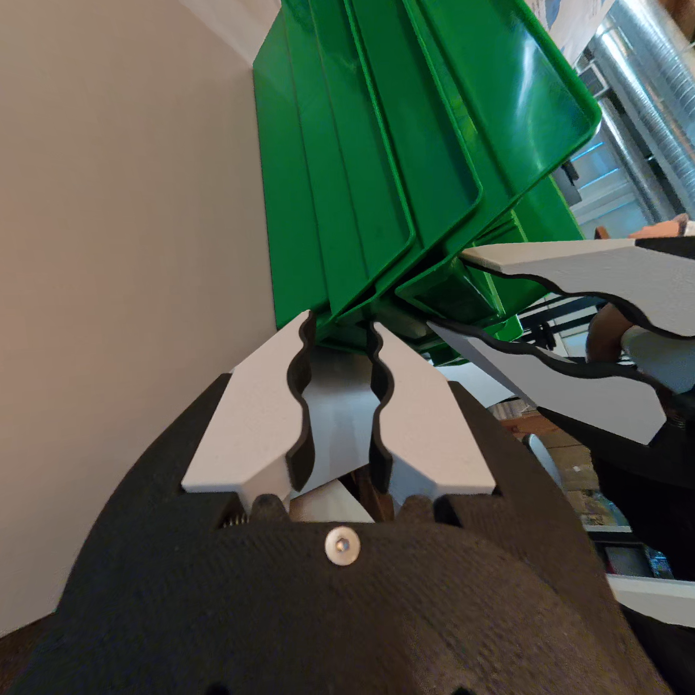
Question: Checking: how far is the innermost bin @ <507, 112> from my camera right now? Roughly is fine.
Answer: Approximately 96 millimeters

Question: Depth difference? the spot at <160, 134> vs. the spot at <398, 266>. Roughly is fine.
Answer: Approximately 43 millimeters

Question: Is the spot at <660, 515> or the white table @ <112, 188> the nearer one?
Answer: The white table @ <112, 188>

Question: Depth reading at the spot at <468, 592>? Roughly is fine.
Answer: Approximately 45 millimeters

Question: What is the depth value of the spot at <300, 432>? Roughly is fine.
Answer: Approximately 75 millimeters

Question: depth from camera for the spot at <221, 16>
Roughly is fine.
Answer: Approximately 253 millimeters

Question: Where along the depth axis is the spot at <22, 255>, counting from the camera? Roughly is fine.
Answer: Approximately 103 millimeters

